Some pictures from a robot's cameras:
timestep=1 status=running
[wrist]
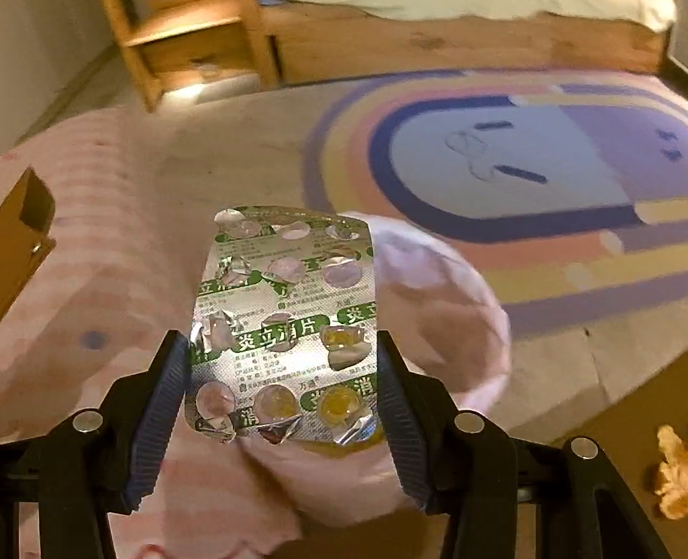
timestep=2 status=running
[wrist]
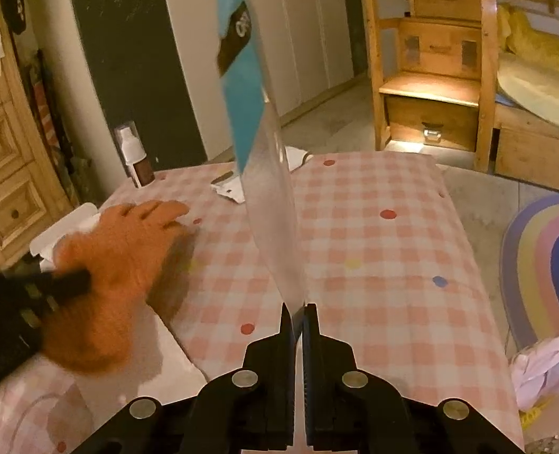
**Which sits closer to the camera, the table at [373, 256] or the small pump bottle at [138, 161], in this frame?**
the table

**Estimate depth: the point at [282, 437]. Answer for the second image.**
approx. 6.3 centimetres

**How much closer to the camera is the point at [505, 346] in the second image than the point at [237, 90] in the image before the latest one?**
72.1 centimetres

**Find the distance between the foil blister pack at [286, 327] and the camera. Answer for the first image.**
approx. 11.5 centimetres

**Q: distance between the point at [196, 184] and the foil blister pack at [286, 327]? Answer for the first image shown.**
approx. 94.3 centimetres

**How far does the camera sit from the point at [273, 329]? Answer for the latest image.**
approx. 20.9 centimetres

